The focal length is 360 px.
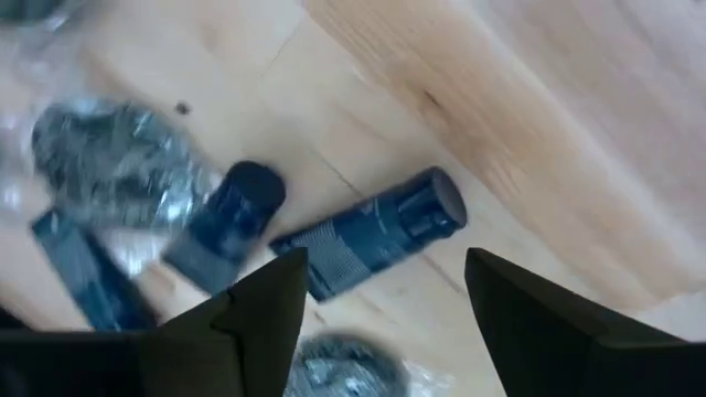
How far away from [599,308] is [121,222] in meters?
0.233

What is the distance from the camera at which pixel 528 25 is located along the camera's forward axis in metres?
0.131

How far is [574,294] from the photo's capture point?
74mm

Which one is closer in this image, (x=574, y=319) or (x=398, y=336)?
(x=574, y=319)

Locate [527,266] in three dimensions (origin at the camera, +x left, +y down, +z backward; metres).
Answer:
(-0.081, 0.031, -0.165)

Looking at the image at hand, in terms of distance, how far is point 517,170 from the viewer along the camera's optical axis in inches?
5.91

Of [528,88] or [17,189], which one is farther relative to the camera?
[17,189]

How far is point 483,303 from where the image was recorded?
3.65 inches

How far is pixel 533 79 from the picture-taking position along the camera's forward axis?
0.448ft

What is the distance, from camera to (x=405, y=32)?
142mm

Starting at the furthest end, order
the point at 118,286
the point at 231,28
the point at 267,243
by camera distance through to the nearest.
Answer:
the point at 118,286 > the point at 267,243 > the point at 231,28

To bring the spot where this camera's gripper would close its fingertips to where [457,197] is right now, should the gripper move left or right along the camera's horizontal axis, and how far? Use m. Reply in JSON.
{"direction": "right", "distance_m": 0.034}

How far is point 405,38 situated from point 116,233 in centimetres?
19.9

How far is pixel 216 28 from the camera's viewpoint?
158mm

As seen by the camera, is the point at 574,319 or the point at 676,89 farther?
the point at 676,89

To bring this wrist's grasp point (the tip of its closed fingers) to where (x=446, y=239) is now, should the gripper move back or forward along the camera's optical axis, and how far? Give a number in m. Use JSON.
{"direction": "forward", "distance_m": 0.060}

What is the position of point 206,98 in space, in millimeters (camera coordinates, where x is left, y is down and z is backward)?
(70, -49, -170)

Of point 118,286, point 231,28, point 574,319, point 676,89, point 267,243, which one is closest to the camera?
point 574,319

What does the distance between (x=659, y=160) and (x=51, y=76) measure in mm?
289

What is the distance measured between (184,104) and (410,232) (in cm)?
12.5

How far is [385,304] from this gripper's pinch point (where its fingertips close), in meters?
0.090

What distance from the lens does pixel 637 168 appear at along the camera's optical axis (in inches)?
5.49

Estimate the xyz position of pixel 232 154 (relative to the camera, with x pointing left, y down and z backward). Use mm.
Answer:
(61, -23, -178)

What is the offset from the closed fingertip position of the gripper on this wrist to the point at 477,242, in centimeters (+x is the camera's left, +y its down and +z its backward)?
(-4.7, 0.1, -5.7)

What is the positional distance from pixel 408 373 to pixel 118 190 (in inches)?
7.71

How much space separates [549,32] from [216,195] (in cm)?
16.0

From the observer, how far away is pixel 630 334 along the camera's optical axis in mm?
58
